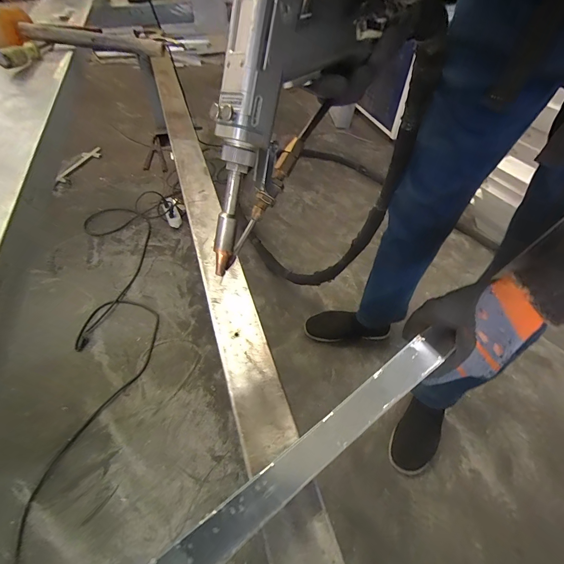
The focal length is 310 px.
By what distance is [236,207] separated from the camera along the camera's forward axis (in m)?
0.262

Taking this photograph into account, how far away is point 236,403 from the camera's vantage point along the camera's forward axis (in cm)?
33.3

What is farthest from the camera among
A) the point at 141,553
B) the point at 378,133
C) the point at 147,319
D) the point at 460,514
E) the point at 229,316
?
the point at 378,133

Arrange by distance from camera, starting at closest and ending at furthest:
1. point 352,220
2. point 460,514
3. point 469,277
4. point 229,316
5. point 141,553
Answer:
point 229,316
point 141,553
point 460,514
point 469,277
point 352,220

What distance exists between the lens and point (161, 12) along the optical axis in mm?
1219

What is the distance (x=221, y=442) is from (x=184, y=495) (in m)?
0.136

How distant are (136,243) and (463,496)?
1309 millimetres

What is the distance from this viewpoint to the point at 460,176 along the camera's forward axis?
1.737 ft

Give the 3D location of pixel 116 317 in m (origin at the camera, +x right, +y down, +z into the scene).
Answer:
(-0.552, 0.119, 1.031)

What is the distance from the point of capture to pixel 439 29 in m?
0.377

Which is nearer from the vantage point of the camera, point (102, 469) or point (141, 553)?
point (141, 553)

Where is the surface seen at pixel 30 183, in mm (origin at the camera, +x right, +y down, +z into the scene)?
(-319, -125, 392)

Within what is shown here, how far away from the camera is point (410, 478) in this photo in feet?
2.506

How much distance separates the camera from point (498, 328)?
28.0cm

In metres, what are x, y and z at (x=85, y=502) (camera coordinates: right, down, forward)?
(-0.457, 0.513, 0.722)

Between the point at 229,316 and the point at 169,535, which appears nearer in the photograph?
the point at 229,316

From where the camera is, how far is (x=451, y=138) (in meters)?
0.502

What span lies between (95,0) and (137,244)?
92.6 cm

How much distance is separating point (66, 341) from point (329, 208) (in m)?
1.120

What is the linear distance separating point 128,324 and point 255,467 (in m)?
0.869

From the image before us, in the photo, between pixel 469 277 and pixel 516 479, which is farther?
pixel 469 277

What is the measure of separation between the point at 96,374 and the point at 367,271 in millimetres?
974

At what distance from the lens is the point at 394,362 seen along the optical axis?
0.942 ft
